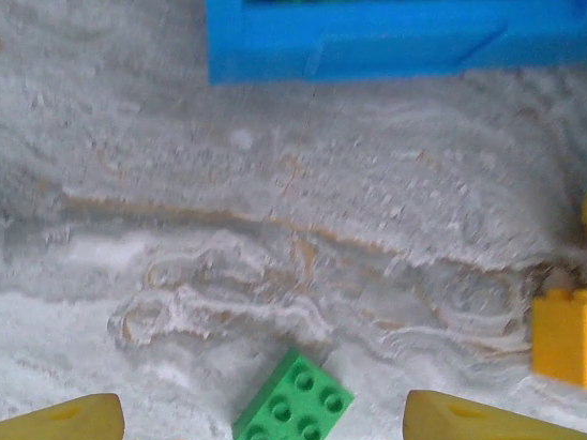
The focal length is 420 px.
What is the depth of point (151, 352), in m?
0.195
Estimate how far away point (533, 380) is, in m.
0.213
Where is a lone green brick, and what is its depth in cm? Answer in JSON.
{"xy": [292, 416], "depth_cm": 17.8}
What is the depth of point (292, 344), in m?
0.201
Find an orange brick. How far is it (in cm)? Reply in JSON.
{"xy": [563, 335], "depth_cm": 19.5}
